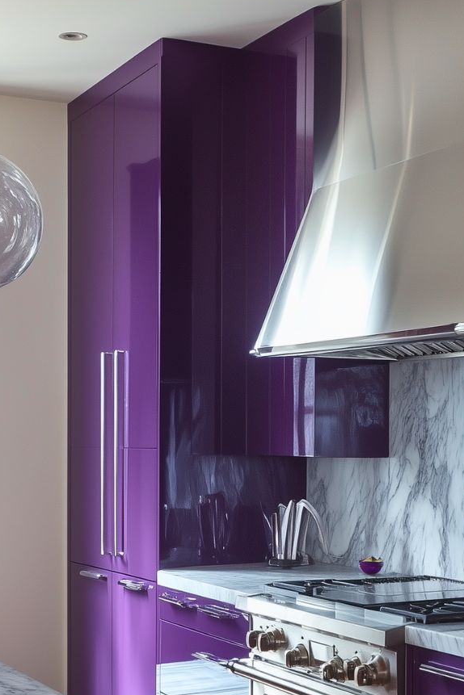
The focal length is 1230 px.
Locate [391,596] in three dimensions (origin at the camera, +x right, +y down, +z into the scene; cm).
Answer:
(46, 71, 344)

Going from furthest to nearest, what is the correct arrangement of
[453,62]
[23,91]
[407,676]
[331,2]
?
[23,91] > [331,2] > [453,62] > [407,676]

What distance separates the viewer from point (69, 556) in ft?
17.5

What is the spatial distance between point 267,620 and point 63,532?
6.40 feet

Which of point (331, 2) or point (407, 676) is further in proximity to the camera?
point (331, 2)

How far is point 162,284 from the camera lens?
4527mm

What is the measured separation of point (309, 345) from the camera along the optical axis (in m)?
3.80

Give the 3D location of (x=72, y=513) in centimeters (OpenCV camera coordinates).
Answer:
(-69, 72, 531)

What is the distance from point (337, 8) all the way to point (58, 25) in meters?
1.02

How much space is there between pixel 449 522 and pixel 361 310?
0.78 meters

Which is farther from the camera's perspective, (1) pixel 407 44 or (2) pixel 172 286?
(2) pixel 172 286

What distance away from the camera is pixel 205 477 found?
4535 mm

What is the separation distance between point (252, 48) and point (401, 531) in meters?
1.88

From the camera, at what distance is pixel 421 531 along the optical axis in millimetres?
4017

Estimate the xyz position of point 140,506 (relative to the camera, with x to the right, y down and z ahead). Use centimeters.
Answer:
(-35, 60, 461)

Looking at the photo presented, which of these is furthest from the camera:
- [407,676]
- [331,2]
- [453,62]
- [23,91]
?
[23,91]

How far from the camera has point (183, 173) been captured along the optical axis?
15.1 feet

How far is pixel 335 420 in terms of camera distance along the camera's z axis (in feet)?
13.7

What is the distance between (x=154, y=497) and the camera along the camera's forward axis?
448cm

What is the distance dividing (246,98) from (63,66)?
825mm

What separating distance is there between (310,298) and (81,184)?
1776 millimetres

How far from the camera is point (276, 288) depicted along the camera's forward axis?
14.1 ft

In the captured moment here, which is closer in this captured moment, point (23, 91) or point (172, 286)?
point (172, 286)
